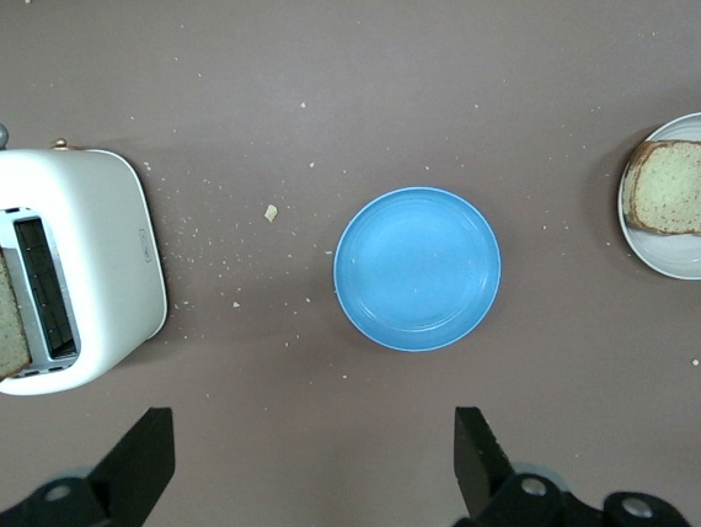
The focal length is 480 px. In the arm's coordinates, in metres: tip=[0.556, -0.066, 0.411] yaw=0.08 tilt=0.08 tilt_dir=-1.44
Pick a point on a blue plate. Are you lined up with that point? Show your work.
Blue plate: pixel (417, 269)
Going straight down, the gripper lands at: (336, 231)
Gap right in the picture ≈ 0.097 m
Gap up in the picture ≈ -0.048 m
Picture right, in the arm's axes = (cos(yaw), sin(yaw)) = (cos(0.08), sin(0.08)) = (0.997, 0.080)
Picture up, in the arm's axes = (-sin(yaw), cos(yaw)) = (-0.080, 0.997)
Move = gap right · picture right + gap up · picture up = 0.097 · (0.997, 0.080) + (-0.048) · (-0.080, 0.997) = (0.101, -0.040) m
Goal = tip + move = (0.556, -0.066) + (0.101, -0.040) = (0.657, -0.106) m
Length of the move = √(0.101² + (-0.040)²) = 0.109 m
Lined up (within 0.02 m)? 0.109 ≥ 0.02, so no
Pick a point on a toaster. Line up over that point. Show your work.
Toaster: pixel (84, 257)
Going straight down, the gripper lands at: (336, 231)
Gap right in the picture ≈ -0.220 m
Gap up in the picture ≈ 0.005 m, after correcting for the viewing angle (in raw pixels, the point is below the landing spot)
Picture right, in the arm's axes = (cos(yaw), sin(yaw)) = (cos(0.08), sin(0.08)) = (0.997, 0.080)
Picture up, in the arm's axes = (-sin(yaw), cos(yaw)) = (-0.080, 0.997)
Move = gap right · picture right + gap up · picture up = -0.220 · (0.997, 0.080) + 0.005 · (-0.080, 0.997) = (-0.220, -0.013) m
Goal = tip + move = (0.556, -0.066) + (-0.220, -0.013) = (0.336, -0.079) m
Length of the move = √((-0.220)² + (-0.013)²) = 0.220 m
Lined up to begin with (within 0.02 m)? 0.220 ≥ 0.02, so no
